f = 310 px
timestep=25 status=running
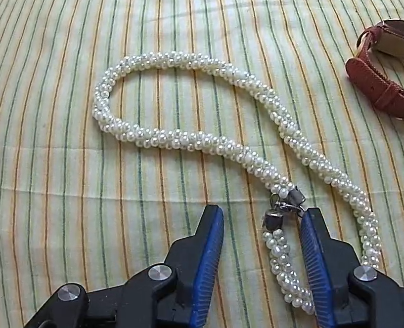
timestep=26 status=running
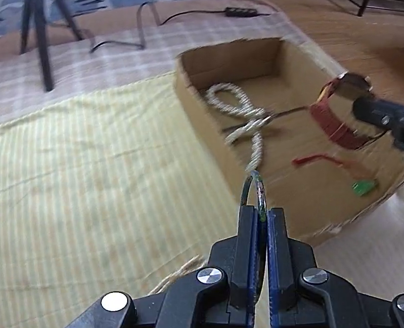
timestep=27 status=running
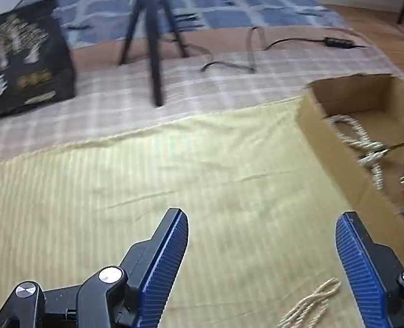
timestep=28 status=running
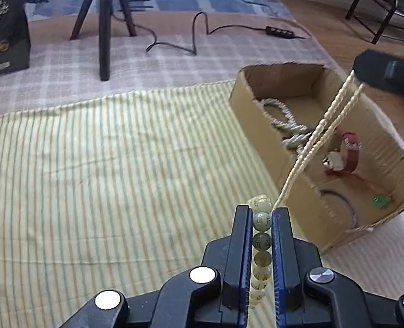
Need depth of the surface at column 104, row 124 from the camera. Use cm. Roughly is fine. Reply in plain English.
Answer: The z-distance from the camera to the surface at column 104, row 124 is 37 centimeters.
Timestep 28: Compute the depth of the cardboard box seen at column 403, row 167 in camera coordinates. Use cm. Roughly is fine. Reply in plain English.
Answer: The distance between the lens and the cardboard box seen at column 403, row 167 is 35 centimeters.
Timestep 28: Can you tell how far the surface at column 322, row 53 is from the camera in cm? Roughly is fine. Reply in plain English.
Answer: Seen from the camera, the surface at column 322, row 53 lies at a depth of 60 centimeters.
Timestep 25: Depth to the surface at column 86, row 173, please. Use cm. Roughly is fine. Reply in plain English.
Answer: In camera coordinates, the surface at column 86, row 173 has a depth of 13 centimeters.
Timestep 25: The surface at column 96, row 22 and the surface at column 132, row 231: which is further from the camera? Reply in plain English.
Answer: Measured from the camera, the farther of the surface at column 96, row 22 and the surface at column 132, row 231 is the surface at column 96, row 22.
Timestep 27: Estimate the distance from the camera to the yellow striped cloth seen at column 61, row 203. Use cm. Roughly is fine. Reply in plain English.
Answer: Relative to the camera, the yellow striped cloth seen at column 61, row 203 sits at a depth of 31 centimeters.
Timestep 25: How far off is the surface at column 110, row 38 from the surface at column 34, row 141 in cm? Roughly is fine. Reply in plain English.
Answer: In the real scene, the surface at column 34, row 141 and the surface at column 110, row 38 are separated by 7 centimeters, point to point.
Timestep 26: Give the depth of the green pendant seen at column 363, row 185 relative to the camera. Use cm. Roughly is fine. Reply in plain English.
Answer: Along the camera's viewing axis, the green pendant seen at column 363, row 185 is 31 centimeters out.
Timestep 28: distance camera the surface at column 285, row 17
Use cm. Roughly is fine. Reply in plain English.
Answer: The camera sees the surface at column 285, row 17 at a depth of 73 centimeters.
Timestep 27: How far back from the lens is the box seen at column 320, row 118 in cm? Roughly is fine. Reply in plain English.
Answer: Looking through the camera, the box seen at column 320, row 118 is about 31 centimeters away.
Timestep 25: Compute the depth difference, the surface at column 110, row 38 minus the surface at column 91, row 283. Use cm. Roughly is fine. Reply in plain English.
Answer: Behind the surface at column 91, row 283, at a greater camera distance, sits the surface at column 110, row 38, by 4 centimeters.
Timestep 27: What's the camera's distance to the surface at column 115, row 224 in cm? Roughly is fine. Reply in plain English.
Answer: Seen from the camera, the surface at column 115, row 224 lies at a depth of 29 centimeters.
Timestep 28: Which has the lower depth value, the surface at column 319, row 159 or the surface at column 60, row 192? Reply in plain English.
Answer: Between the surface at column 319, row 159 and the surface at column 60, row 192, the lens is nearest to the surface at column 60, row 192.
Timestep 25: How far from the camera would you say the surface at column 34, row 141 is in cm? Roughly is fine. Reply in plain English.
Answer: Relative to the camera, the surface at column 34, row 141 sits at a depth of 14 centimeters.
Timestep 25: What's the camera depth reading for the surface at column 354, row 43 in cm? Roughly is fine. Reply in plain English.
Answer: As far as I can tell, the surface at column 354, row 43 is 16 centimeters from the camera.
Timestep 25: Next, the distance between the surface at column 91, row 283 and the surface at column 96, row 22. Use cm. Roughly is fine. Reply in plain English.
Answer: The straight-line distance between the surface at column 91, row 283 and the surface at column 96, row 22 is 14 centimeters.
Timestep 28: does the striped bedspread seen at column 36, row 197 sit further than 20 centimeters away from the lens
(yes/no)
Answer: Yes.
